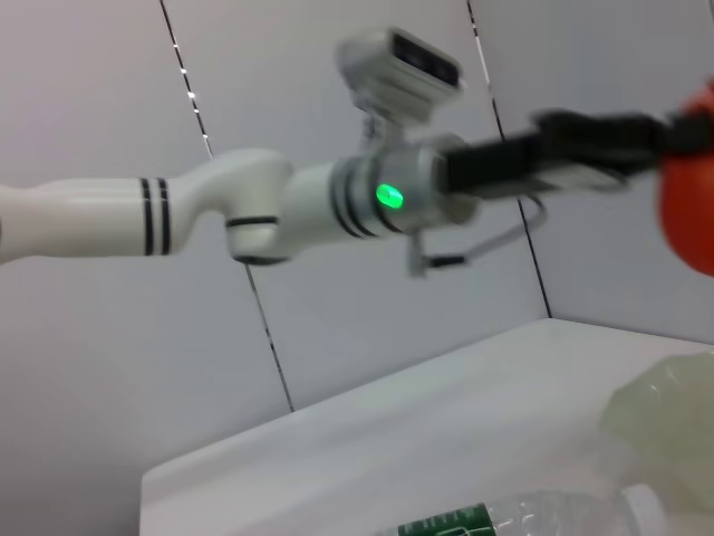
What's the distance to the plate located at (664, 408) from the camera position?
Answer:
20 inches
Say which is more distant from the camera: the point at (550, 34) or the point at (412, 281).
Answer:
The point at (412, 281)
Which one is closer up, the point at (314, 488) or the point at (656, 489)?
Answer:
The point at (656, 489)
